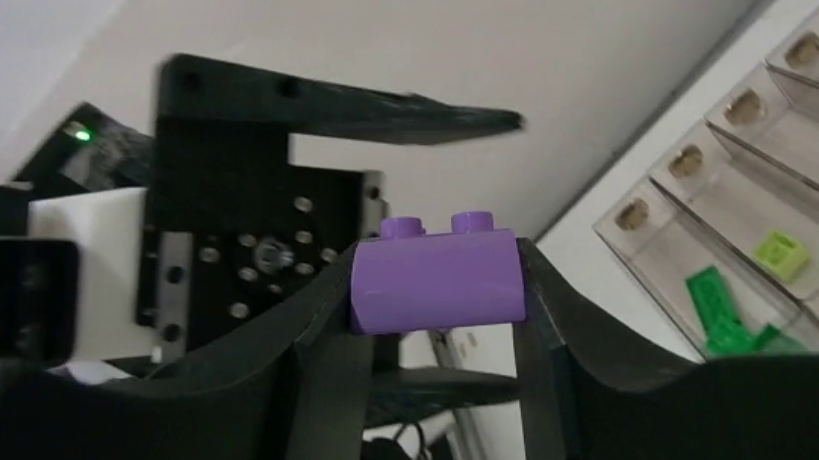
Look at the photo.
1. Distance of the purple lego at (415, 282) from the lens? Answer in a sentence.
Looking through the camera, the purple lego at (415, 282) is about 11.4 centimetres away.
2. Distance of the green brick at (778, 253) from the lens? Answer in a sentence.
Looking through the camera, the green brick at (778, 253) is about 50.0 centimetres away.
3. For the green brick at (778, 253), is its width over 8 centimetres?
No
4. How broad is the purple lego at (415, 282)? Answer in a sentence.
The span of the purple lego at (415, 282) from edge to edge is 1.9 centimetres.
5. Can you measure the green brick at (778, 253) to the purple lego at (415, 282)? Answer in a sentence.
A string stretched from the green brick at (778, 253) to the purple lego at (415, 282) would measure 47.4 centimetres.
